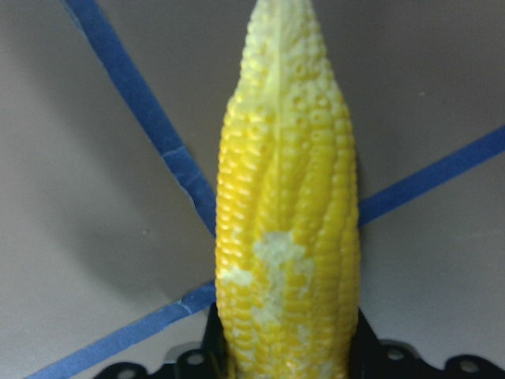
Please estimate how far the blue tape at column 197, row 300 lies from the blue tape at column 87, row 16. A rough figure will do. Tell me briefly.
Around 118 millimetres.
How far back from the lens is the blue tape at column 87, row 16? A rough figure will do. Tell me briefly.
126 millimetres or so.
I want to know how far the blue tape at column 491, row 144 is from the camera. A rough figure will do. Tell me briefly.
Looks like 148 millimetres.
